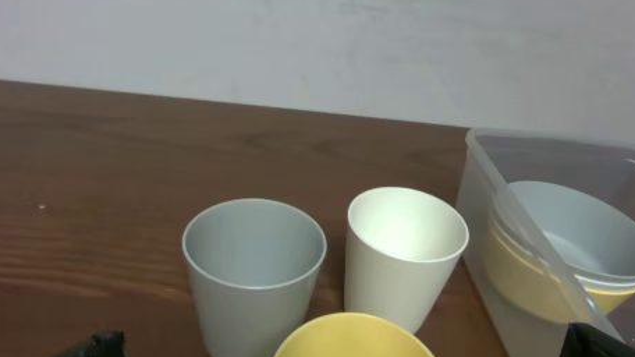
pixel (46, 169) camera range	43.2 cm
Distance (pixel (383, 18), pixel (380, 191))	31.1 cm
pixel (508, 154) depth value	37.2 cm
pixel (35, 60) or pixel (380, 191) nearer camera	pixel (380, 191)
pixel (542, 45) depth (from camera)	55.9 cm
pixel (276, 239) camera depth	28.8 cm
